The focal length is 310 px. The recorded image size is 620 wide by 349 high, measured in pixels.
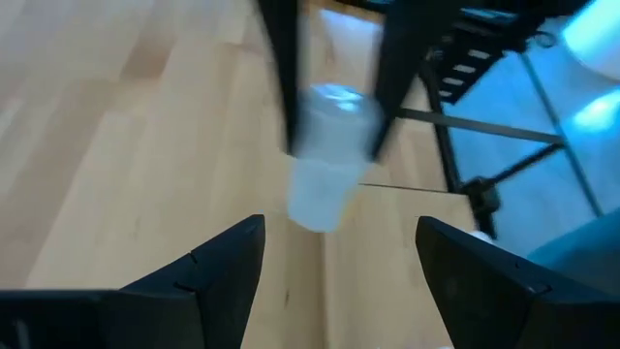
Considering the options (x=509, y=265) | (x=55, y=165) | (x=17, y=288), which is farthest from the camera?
(x=55, y=165)

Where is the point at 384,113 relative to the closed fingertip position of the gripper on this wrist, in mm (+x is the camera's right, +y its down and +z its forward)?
(19, -45, 18)

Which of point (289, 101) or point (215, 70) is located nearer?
point (289, 101)

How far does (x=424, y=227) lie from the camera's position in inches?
3.92

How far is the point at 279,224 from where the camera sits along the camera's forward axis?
373 millimetres

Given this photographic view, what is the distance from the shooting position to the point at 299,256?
361mm

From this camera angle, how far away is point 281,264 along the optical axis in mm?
351

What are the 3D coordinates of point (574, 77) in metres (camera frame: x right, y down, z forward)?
(2.040, -0.779, 2.413)

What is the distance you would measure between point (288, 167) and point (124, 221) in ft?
0.642

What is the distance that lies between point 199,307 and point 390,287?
298 mm

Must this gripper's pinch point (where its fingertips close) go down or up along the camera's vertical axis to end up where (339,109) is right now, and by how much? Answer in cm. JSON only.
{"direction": "up", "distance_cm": 4.6}

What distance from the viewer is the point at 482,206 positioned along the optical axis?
404mm

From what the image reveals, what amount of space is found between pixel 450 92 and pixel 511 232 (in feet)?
3.620

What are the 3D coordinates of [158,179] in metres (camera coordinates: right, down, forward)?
(-0.177, 0.003, 0.358)

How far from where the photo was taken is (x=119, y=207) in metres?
0.332

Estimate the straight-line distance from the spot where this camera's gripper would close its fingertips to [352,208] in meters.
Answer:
0.248

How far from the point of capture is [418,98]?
556 millimetres

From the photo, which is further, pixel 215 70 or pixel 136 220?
pixel 215 70

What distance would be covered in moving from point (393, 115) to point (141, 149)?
33.8cm

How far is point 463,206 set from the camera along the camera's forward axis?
0.401 meters

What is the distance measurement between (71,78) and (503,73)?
8.170 feet

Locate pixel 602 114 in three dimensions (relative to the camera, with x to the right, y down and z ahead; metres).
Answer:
(2.090, -0.450, 2.243)

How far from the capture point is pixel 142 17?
466 millimetres

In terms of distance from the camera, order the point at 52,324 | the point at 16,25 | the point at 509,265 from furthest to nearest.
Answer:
the point at 16,25 > the point at 509,265 > the point at 52,324

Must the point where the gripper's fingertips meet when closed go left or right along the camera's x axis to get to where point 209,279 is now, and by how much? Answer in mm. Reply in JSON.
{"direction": "left", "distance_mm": 31}

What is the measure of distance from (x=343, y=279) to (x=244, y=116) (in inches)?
9.94

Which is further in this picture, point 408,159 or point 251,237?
point 408,159
